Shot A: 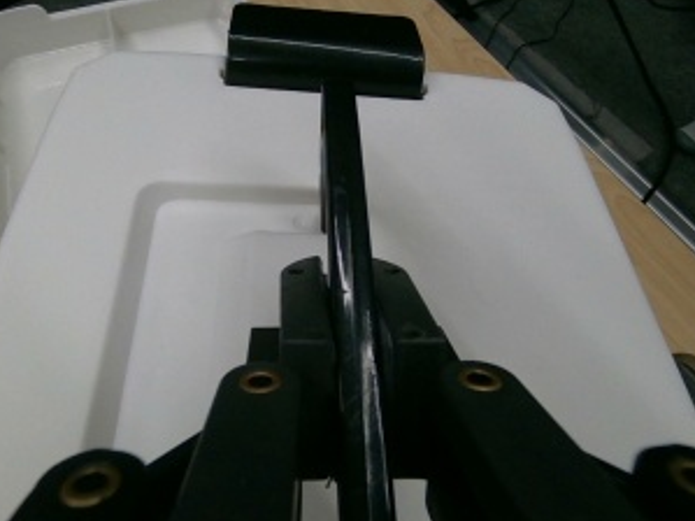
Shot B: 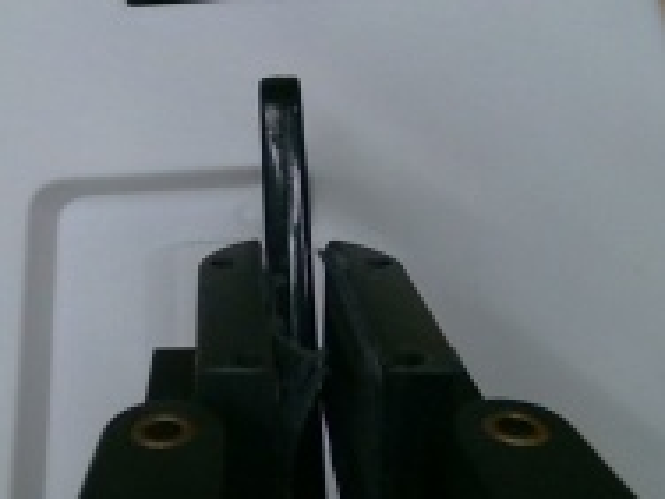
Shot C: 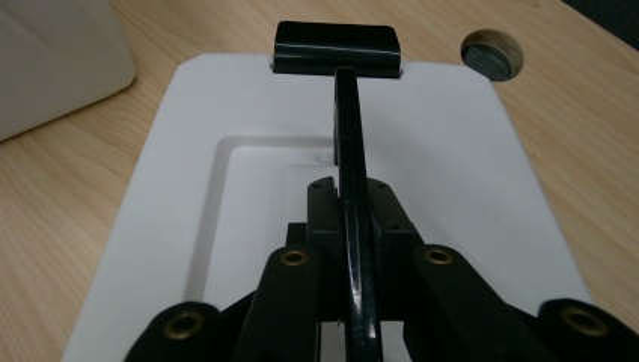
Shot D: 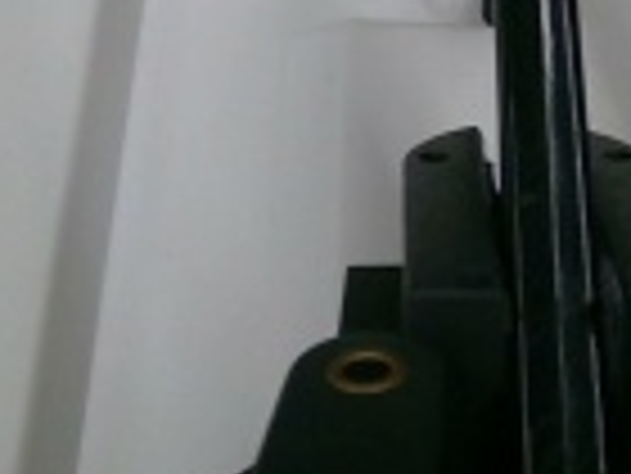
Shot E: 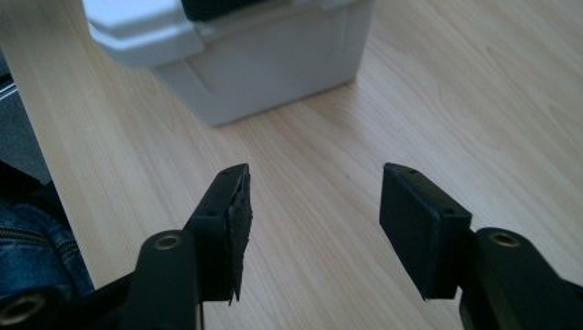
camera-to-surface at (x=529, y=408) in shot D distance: 0.075 meters
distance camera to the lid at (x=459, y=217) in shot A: 0.173 meters
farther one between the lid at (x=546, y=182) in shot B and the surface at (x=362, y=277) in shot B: the lid at (x=546, y=182) in shot B
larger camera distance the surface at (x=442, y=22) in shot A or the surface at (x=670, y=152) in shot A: the surface at (x=670, y=152) in shot A
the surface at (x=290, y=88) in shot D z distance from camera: 0.169 meters
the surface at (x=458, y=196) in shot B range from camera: 0.164 meters
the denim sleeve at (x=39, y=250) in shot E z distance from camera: 0.289 meters
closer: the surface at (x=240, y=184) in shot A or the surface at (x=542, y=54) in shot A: the surface at (x=240, y=184) in shot A
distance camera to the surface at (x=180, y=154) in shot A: 0.170 meters
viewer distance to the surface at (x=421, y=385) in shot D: 0.068 meters
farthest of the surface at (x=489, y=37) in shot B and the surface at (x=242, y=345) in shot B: the surface at (x=489, y=37) in shot B
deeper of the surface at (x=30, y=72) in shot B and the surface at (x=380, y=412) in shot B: the surface at (x=30, y=72) in shot B
